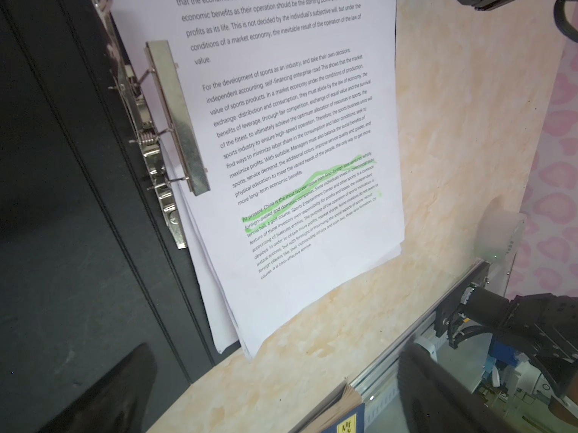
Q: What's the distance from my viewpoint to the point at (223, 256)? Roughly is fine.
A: 0.18 m
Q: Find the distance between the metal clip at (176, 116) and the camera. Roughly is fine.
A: 0.13 m
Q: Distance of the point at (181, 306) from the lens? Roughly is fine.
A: 0.18 m
